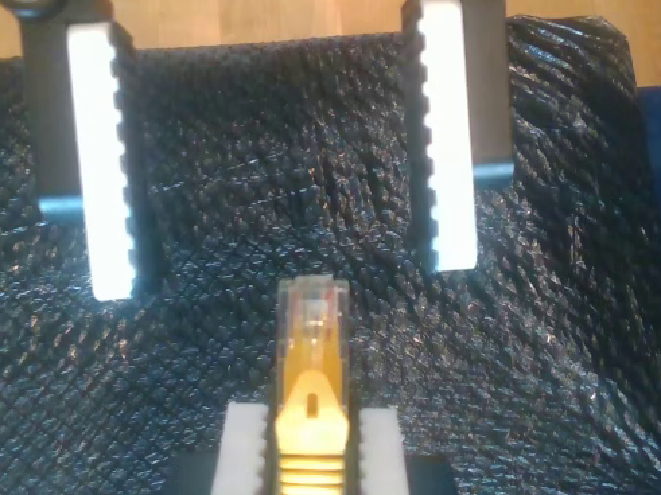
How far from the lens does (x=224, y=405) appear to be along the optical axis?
0.438m

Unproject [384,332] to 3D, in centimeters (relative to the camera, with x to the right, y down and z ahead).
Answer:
(3.0, 4.7, 45.3)

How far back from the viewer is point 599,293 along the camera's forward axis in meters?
0.465

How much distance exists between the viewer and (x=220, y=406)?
0.438 metres

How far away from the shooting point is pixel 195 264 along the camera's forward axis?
45.2 cm

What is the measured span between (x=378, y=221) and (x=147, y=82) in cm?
15.6

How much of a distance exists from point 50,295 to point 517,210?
264 millimetres

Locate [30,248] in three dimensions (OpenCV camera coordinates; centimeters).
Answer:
(-16.4, 0.0, 44.8)

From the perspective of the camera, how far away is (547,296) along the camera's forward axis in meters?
0.462

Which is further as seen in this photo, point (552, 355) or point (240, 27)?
point (240, 27)

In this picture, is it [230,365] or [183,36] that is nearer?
[230,365]

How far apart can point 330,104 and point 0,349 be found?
0.744ft

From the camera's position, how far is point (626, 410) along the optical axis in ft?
1.484

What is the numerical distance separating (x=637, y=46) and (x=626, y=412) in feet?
0.964

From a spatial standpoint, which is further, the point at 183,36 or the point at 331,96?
the point at 183,36

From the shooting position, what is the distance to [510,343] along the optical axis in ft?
1.494

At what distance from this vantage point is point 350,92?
0.480 meters

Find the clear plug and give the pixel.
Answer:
(310,331)
